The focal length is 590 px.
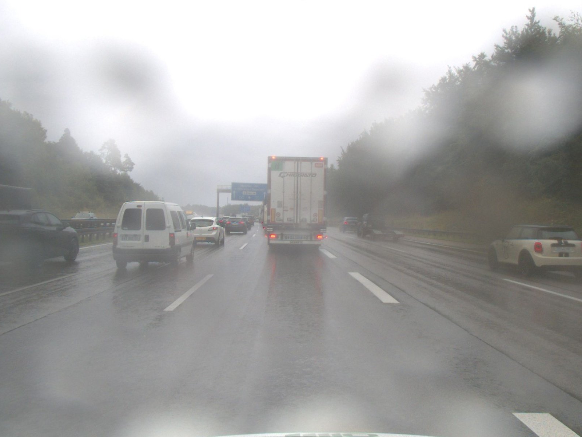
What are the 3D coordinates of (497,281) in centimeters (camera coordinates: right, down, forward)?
(516, 150, 1462)

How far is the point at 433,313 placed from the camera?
9396 mm

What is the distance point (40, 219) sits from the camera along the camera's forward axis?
16.0m

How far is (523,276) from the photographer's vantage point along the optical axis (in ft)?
52.5

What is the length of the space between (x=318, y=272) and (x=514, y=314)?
16.1 m

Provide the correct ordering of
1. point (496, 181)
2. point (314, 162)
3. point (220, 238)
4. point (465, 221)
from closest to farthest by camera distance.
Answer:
1. point (314, 162)
2. point (220, 238)
3. point (465, 221)
4. point (496, 181)

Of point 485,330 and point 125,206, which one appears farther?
point 125,206

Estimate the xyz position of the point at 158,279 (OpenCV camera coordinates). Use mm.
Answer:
(-3662, 1589, 16253)

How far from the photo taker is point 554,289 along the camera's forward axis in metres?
13.0

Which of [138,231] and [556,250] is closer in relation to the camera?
[556,250]

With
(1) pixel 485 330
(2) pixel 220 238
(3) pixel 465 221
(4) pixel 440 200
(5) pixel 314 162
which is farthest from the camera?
(4) pixel 440 200

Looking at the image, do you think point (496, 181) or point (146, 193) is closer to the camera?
point (146, 193)

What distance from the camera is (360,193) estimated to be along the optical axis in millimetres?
25232

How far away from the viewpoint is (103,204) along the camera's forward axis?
53.2 feet

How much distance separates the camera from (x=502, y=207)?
4536cm

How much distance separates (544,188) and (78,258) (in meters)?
40.7

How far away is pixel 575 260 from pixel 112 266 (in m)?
12.2

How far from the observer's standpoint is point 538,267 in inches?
597

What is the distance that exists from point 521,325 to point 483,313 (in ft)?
3.54

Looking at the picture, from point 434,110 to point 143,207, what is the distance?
221 feet

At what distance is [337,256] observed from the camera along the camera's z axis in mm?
22765

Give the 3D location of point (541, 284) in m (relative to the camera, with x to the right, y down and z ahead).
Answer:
(6.06, 1.53, 14.10)

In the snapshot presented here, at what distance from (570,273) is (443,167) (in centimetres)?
5424
